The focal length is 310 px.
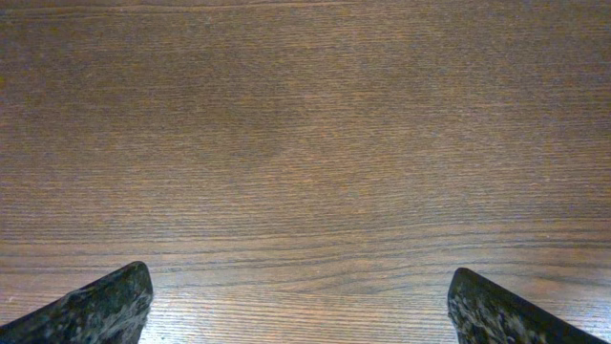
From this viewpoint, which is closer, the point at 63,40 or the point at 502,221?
the point at 502,221

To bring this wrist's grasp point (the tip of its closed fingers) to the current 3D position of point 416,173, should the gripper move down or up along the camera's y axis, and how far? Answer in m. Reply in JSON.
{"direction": "up", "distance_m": 0.033}

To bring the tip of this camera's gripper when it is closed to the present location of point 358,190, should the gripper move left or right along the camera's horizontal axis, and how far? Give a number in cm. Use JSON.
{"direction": "right", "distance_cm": 3.1}

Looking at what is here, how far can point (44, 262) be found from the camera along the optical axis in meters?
0.203

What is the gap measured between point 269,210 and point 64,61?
16.4 cm

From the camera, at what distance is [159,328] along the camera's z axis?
0.642 ft

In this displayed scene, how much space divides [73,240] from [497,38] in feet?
0.939

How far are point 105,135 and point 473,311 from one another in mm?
216

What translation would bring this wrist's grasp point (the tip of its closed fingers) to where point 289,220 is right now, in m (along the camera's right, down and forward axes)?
(-0.009, -0.005, 0.090)

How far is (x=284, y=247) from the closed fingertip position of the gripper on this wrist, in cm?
9.3

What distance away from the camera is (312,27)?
0.596ft

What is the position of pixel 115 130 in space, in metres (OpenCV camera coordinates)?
(-0.121, -0.027, 0.195)

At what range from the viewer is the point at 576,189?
0.555 feet

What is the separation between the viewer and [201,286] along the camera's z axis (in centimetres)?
19.2

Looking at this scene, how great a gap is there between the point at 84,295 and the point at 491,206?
0.187 metres

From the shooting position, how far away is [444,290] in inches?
6.99

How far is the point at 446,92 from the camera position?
175 millimetres

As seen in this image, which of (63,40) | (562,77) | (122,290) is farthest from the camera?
(63,40)

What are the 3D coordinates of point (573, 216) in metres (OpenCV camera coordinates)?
(0.148, 0.024, 0.170)

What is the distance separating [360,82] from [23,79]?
218mm

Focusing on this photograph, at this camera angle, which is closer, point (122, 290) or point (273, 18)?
point (122, 290)

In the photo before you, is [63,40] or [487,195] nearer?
[487,195]

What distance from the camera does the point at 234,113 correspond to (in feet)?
0.615

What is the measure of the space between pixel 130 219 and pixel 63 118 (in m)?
0.079

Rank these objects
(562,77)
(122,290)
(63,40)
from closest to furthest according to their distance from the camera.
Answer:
(122,290)
(562,77)
(63,40)

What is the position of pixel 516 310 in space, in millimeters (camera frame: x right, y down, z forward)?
(47, 31, 68)

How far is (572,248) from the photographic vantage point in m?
0.170
